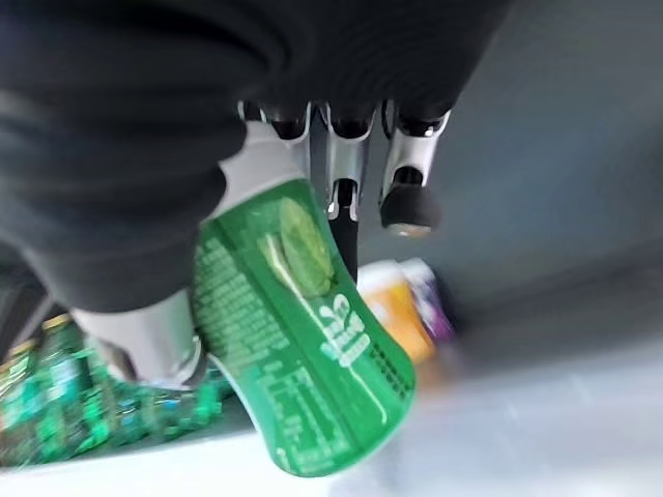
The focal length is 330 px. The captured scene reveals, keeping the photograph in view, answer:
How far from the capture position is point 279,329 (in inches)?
3.29

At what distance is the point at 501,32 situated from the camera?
0.931ft

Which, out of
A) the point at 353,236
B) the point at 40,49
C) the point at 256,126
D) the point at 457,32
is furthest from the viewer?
the point at 353,236

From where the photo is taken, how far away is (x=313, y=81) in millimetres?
68

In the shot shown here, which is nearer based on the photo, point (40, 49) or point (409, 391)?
point (40, 49)

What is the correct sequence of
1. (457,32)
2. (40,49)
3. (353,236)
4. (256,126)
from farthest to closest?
(353,236) → (256,126) → (457,32) → (40,49)

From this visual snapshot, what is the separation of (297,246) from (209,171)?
0.028 metres

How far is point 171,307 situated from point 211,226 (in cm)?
2.1

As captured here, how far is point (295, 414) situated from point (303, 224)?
5.1 cm

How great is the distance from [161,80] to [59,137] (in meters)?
0.016

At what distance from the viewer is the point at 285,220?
0.260 feet

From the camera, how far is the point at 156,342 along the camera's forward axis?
0.074m

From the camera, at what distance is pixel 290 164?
0.085 metres

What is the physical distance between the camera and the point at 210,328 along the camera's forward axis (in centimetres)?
8.8

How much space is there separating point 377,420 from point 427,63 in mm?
85

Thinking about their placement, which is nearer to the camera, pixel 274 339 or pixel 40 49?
pixel 40 49

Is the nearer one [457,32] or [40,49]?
[40,49]

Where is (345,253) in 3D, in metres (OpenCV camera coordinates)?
(0.014, -0.005, 0.151)

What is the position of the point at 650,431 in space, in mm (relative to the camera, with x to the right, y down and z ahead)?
(179, 89, 170)

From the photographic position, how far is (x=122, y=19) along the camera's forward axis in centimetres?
3.9

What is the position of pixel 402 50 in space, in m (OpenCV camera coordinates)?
(0.017, -0.042, 0.064)

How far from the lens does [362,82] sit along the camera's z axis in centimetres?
7.1

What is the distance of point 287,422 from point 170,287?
0.163 ft
